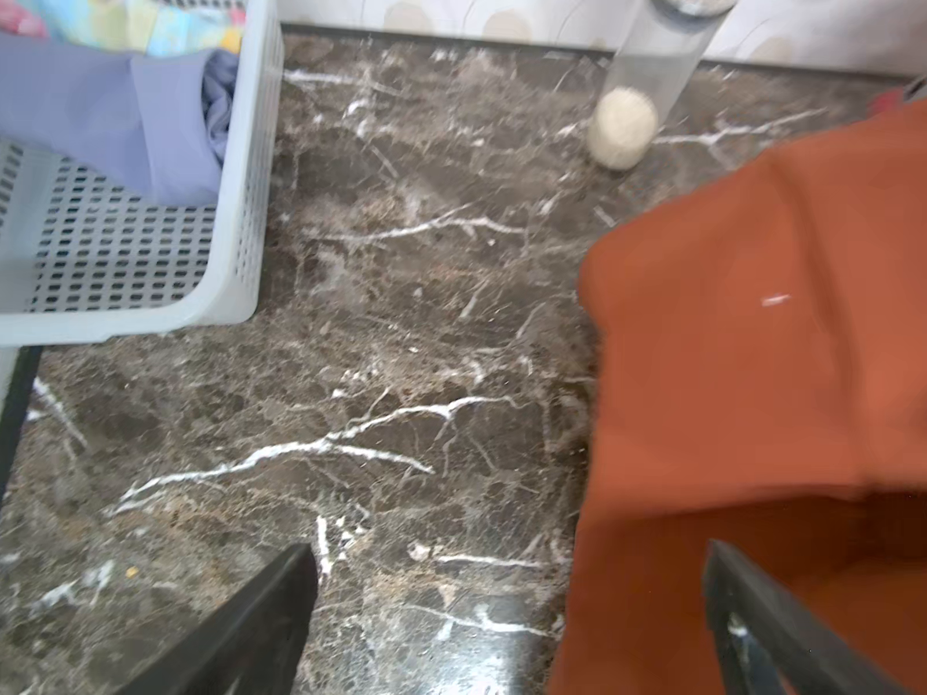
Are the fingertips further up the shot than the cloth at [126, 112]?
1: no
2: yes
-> 1
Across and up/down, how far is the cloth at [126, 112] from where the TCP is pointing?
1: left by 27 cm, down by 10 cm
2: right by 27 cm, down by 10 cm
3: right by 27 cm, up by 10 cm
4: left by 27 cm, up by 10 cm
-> 4
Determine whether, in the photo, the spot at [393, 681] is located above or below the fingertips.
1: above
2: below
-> 2
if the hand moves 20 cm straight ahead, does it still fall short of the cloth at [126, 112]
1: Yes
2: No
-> 1
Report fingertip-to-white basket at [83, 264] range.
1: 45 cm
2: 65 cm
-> 1
